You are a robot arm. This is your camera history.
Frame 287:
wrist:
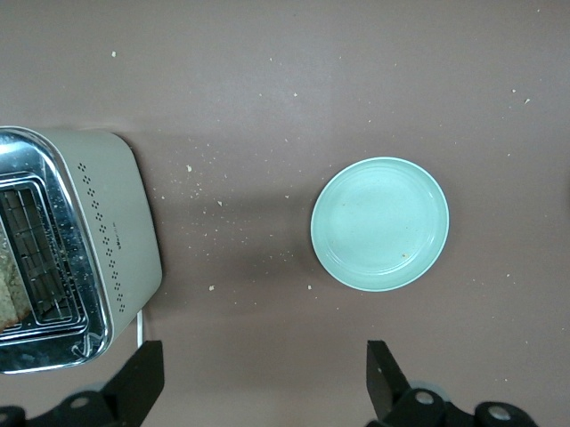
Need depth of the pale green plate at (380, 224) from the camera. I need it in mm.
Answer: 510 millimeters
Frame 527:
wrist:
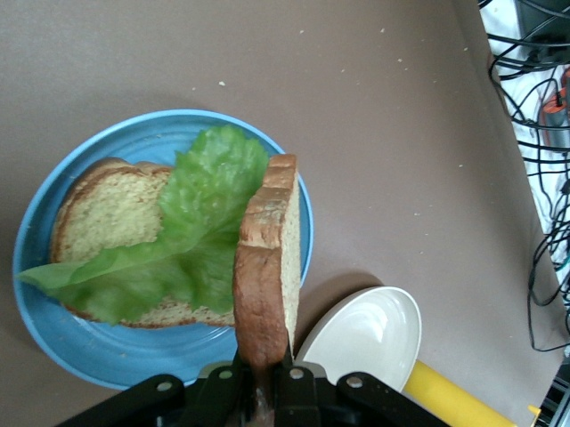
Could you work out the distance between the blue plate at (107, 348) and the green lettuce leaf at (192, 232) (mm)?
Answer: 106 millimeters
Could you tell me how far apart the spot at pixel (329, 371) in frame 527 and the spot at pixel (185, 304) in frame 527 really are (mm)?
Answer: 220 millimeters
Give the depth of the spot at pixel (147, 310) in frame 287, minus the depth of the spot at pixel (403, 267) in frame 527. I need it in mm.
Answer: 112 millimeters
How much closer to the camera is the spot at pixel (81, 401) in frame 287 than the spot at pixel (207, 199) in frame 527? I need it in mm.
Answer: 113 millimeters
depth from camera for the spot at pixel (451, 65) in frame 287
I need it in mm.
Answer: 466 millimeters
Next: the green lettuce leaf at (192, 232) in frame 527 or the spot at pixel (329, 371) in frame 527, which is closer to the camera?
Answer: the green lettuce leaf at (192, 232) in frame 527
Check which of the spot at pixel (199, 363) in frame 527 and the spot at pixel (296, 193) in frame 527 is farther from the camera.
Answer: the spot at pixel (199, 363) in frame 527
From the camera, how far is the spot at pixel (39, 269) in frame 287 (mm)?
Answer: 356 millimeters
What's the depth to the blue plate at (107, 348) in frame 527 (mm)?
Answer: 232 millimeters
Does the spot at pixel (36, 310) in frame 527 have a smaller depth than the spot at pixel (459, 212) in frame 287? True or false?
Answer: true
